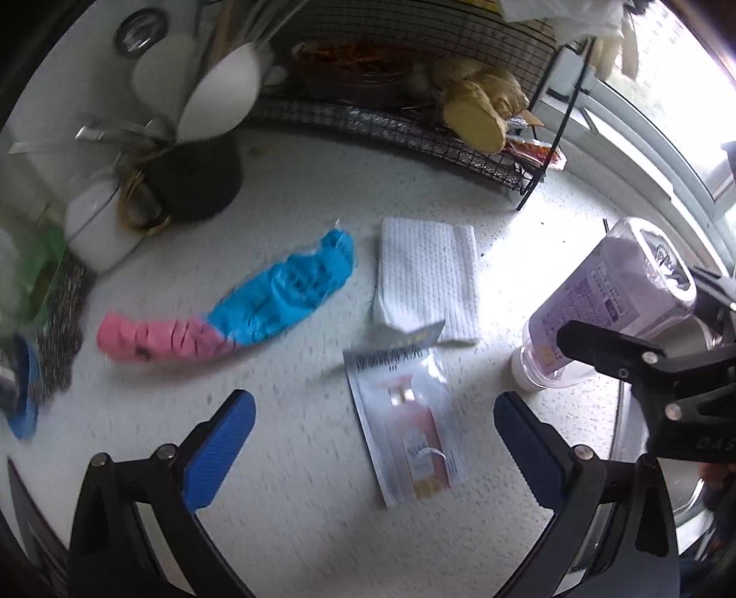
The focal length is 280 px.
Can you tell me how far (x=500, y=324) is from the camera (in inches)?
8.05

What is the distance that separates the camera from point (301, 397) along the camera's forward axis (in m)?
0.17

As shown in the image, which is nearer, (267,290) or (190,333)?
(190,333)

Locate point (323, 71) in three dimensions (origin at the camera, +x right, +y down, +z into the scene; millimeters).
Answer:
(-47, -232, 196)

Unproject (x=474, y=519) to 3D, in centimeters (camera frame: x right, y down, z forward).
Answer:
(7.3, 14.8, 14.9)

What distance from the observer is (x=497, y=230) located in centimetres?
24.0

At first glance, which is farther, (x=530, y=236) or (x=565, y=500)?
(x=530, y=236)

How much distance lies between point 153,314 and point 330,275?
15.5 cm

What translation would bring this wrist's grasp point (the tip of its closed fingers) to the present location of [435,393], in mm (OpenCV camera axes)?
(43, 21, 50)

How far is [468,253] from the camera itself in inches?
8.31

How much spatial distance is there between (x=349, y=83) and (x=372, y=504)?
345 millimetres

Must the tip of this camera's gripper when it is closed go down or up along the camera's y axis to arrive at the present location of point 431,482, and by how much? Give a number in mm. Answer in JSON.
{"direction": "down", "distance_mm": 79}

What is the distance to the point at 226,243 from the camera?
0.21 meters

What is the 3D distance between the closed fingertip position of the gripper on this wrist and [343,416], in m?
0.06

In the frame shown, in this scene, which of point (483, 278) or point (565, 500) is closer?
point (565, 500)

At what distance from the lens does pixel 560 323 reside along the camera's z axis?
0.13m

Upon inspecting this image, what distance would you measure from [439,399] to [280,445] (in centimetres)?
11.0

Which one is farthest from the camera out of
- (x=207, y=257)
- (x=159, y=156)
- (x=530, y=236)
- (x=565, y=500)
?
(x=530, y=236)

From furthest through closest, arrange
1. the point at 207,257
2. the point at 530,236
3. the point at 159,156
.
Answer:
the point at 530,236
the point at 207,257
the point at 159,156

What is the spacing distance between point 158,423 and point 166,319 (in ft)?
0.27

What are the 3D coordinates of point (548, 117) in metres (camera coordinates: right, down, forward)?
(0.224, -0.245, 0.240)

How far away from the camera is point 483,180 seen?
0.865 feet

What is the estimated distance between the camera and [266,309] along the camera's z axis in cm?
16.5

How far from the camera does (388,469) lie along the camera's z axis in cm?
15.9

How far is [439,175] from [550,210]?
0.460 ft

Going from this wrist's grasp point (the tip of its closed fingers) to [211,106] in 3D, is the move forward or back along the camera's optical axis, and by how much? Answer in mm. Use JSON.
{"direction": "back", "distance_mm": 43}

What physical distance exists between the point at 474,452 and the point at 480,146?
224 millimetres
